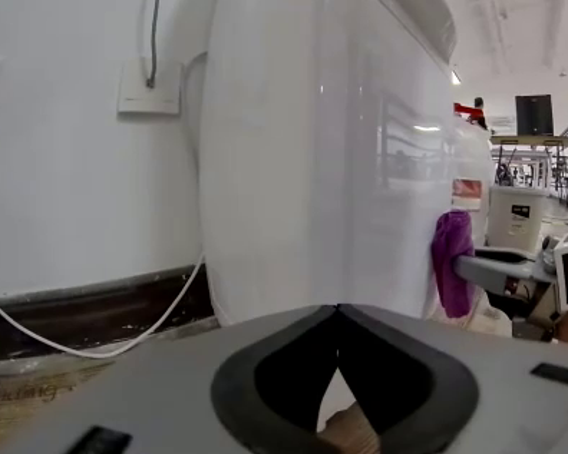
Which is closer: the surface at (x=367, y=88), the surface at (x=453, y=317)?
surface at (x=367, y=88)

What's the camera's distance to the cloth seen at (x=451, y=258)? Measure in mm.
224

Given the surface at (x=456, y=12) and the surface at (x=172, y=46), return the one farther from the camera.
surface at (x=456, y=12)

Farther one, the surface at (x=415, y=331) or the surface at (x=185, y=288)?
surface at (x=185, y=288)

Let me know the depth of the surface at (x=195, y=26). Measure in mm.
266

